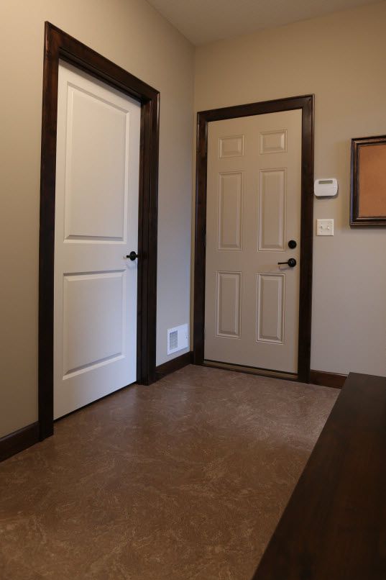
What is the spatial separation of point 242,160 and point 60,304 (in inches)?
71.1

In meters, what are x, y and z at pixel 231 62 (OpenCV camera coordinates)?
(0.32, -1.86, 3.19)

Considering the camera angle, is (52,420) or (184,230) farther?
(184,230)

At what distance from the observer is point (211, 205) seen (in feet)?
11.2

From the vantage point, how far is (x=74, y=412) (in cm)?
257

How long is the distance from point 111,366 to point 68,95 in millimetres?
1702

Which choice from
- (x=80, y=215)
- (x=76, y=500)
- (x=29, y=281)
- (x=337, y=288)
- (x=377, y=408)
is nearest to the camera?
(x=377, y=408)

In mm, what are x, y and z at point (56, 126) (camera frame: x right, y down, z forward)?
(-722, -870, 2150)

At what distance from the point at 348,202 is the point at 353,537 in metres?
2.43

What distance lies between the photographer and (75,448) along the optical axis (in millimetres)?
2139

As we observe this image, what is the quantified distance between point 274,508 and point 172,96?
2.80 metres

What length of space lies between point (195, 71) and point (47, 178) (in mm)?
1953

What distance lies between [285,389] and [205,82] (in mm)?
2536

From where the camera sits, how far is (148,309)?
3.00 meters

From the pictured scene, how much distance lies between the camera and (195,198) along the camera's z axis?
11.3 feet

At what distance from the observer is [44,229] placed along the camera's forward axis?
83.8 inches

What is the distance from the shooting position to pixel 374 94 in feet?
8.76

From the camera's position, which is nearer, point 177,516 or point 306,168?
point 177,516

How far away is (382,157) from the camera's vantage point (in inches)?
104

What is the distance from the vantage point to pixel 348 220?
283 cm

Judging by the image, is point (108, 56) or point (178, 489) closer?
point (178, 489)

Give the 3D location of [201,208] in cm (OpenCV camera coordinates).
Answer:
(7, -70, 343)

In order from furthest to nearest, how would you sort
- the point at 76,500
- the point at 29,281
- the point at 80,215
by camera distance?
1. the point at 80,215
2. the point at 29,281
3. the point at 76,500
